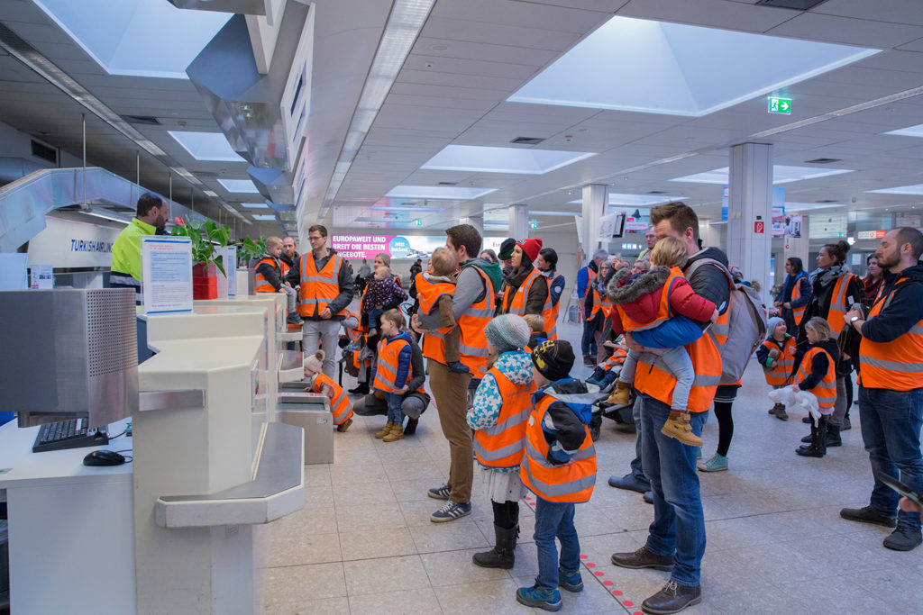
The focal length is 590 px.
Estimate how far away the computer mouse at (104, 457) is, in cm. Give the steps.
Edge pixels: (83, 459), (125, 459)
Actual span ≈ 12.0 cm
Apparent span = 125 - 83 = 42 px
Distance = focal length · actual span / apparent span = 590 · 12.0 / 42 = 168.6 cm
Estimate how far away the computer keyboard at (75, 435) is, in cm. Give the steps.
Edge pixels: (32, 446), (109, 438)
Actual span ≈ 25.4 cm
Apparent span = √((109 - 32)² + (446 - 438)²) = 77 px
Distance = focal length · actual span / apparent span = 590 · 25.4 / 77 = 194.6 cm
